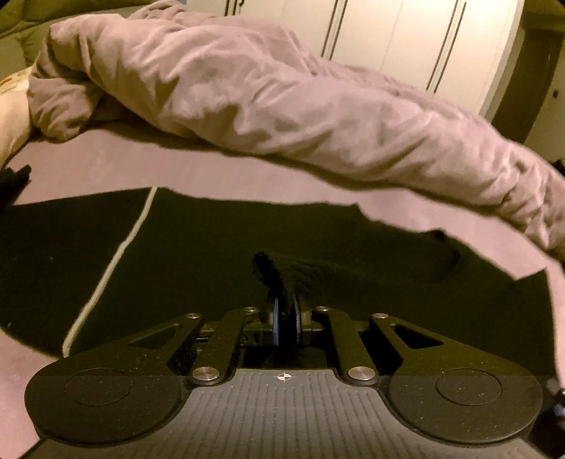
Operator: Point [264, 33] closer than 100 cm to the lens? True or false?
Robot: True.
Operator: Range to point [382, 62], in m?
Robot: Somewhere near 1.502 m.
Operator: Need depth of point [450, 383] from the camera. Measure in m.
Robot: The camera is 0.049 m from point [450, 383].
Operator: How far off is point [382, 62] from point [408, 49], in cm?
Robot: The distance is about 22.9 cm.
